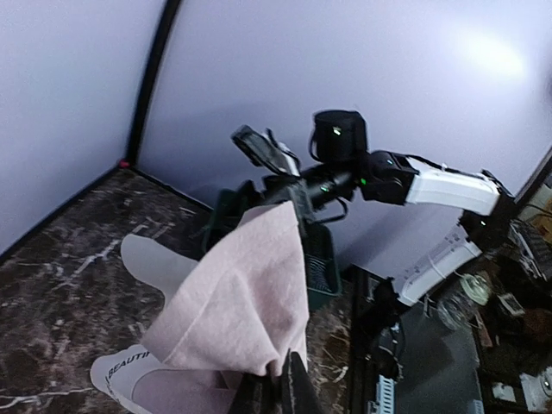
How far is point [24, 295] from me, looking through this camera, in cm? Estimated at 37.7 centimeters.
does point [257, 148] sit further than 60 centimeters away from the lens No.
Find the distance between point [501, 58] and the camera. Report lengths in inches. 19.2 inches from the camera.
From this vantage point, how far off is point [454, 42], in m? The camera is 0.507 meters from point [454, 42].
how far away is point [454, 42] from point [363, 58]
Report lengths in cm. Just about 22.6 centimeters.
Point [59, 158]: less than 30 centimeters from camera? No.
